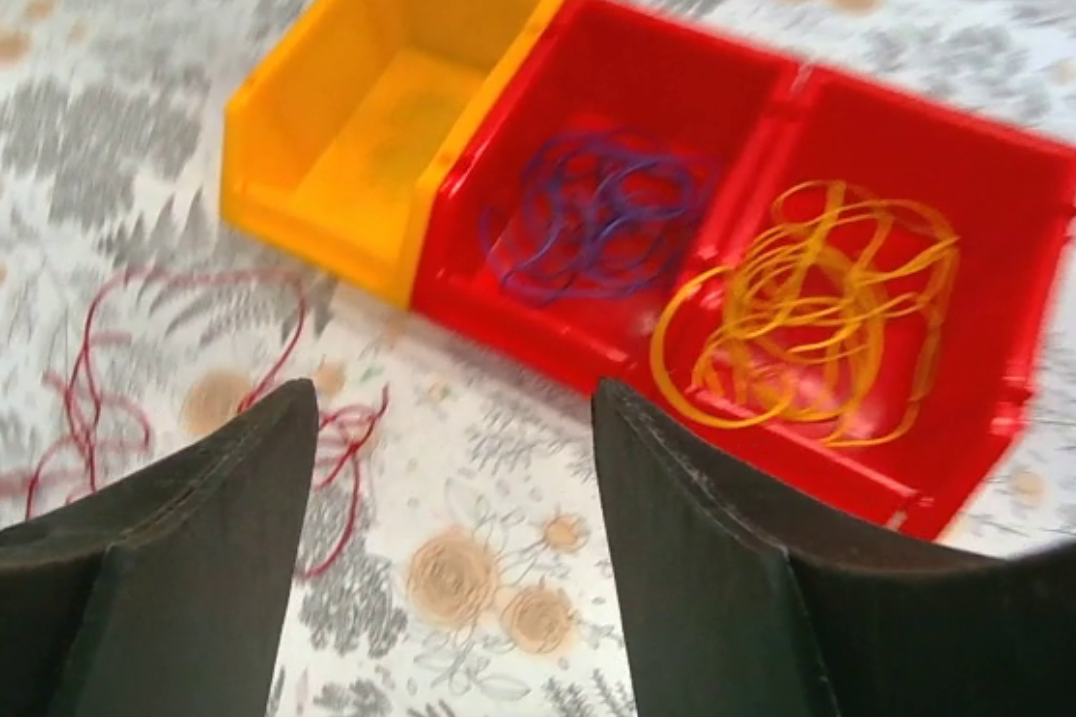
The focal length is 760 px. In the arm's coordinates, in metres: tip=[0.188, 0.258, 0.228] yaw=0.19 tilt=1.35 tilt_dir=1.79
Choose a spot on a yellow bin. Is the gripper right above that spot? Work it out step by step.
Yellow bin: at (346, 132)
Going straight down, the gripper lands at: (518, 561)
Error right in the picture ≈ -0.094 m
Error up in the picture ≈ 0.244 m
Picture right, in the arm's axes = (cos(yaw), sin(yaw)) = (cos(0.19), sin(0.19)) = (0.982, 0.189)
Picture up, in the arm's axes = (-sin(yaw), cos(yaw)) = (-0.189, 0.982)
Move = error right · picture right + error up · picture up = -0.094 · (0.982, 0.189) + 0.244 · (-0.189, 0.982) = (-0.138, 0.222) m
Goal = tip + move = (0.188, 0.258) + (-0.138, 0.222) = (0.050, 0.480) m
Distance to move = √((-0.138)² + 0.222²) = 0.261 m
Lined up (within 0.02 m)? 0.261 ≥ 0.02, so no
